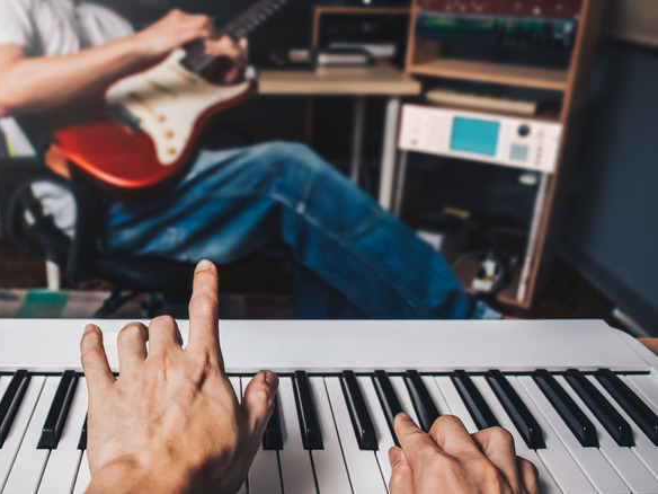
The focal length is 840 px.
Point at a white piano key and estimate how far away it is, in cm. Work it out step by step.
Location: (379, 428)
Endpoints: (366, 376), (388, 490)
Apparent size = √((388 - 366)² + (490 - 376)²) = 116 px
Real size ≈ 9.8 cm
Depth = focal length · real size / apparent size = 840 · 9.8 / 116 = 71.0 cm
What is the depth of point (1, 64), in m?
1.057
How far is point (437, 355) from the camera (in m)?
0.771
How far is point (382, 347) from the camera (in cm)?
77.9
